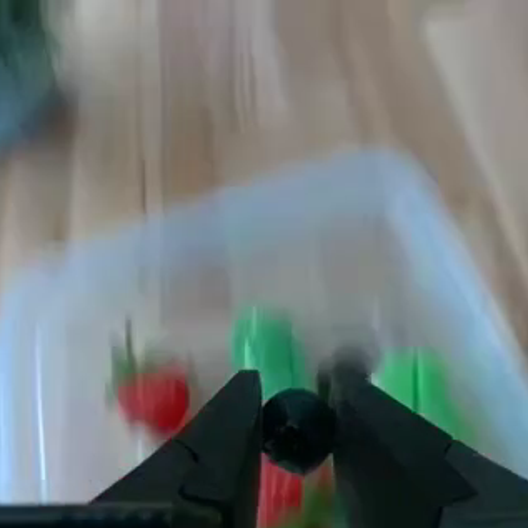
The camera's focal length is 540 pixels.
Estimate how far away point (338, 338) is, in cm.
24.5
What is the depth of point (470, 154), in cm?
27.3
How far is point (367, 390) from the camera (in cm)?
9.5
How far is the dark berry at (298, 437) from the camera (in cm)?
9.5
